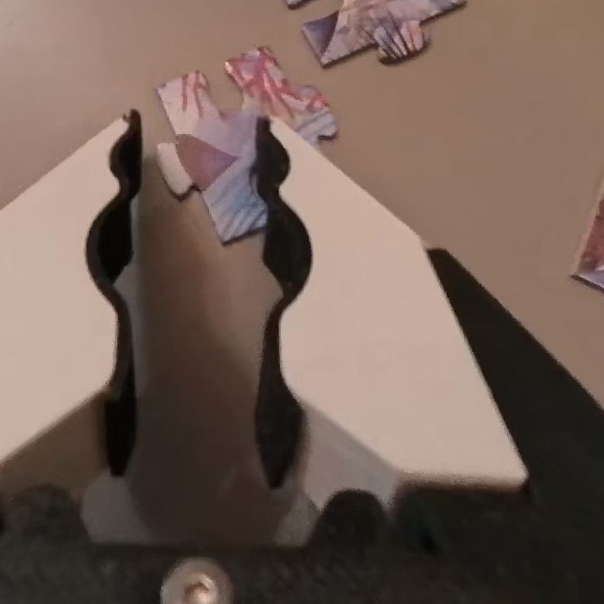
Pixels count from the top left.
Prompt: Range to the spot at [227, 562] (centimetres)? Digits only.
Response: 5.8

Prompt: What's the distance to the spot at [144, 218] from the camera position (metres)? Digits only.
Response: 0.151

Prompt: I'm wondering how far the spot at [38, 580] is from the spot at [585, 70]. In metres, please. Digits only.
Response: 0.179

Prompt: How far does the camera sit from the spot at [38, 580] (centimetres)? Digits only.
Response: 5.4

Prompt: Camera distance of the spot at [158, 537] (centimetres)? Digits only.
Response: 14.7

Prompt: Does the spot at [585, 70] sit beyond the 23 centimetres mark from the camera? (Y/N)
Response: N

